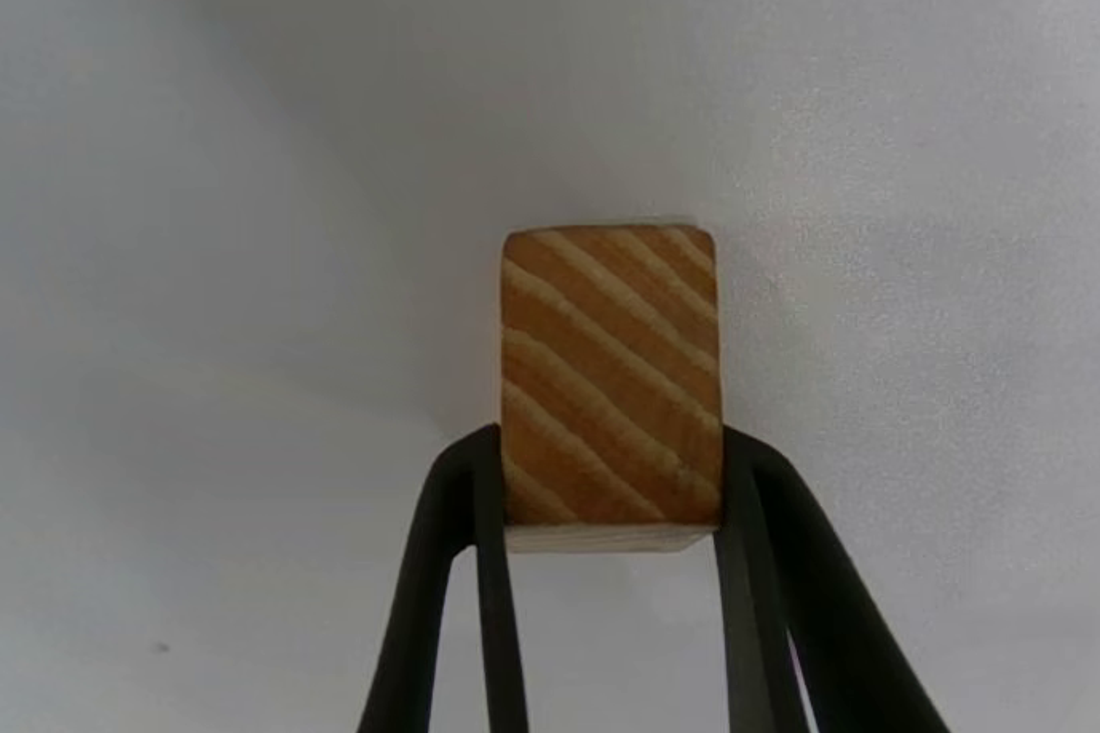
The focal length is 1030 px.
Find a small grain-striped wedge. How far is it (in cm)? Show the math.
Position in the image: (607, 352)
Opposite edges: (500, 388), (720, 386)
Size in the image = √((720 − 500)² + (388 − 386)²) = 220 px
True size ≈ 2.3 cm
Depth = focal length × true size / size in the image = 1030 × 2.3 / 220 = 10.8 cm
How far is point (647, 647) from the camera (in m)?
0.161
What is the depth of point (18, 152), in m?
0.108
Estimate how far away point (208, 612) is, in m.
0.148
